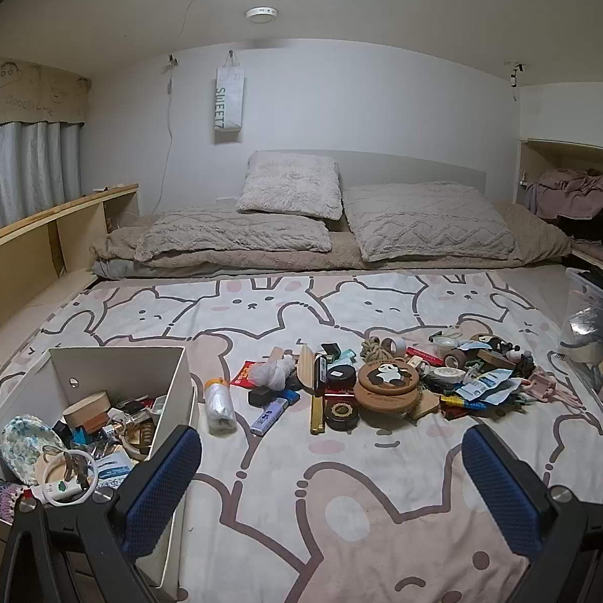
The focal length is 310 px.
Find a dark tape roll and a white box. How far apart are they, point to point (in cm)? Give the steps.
Dark tape roll: at (341, 415), depth: about 44.2 cm
White box: at (64, 376), depth: about 38.1 cm
Offset across the image: about 46.1 cm
Depth offset = 44.2 - 38.1 = 6.1 cm
Straight-line distance = sqrt(offset across the image^2 + depth offset^2) = sqrt(46.1^2 + 6.1^2) = 46.5 cm
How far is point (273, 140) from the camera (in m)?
1.15
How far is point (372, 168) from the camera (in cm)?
127.9
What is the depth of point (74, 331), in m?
0.61
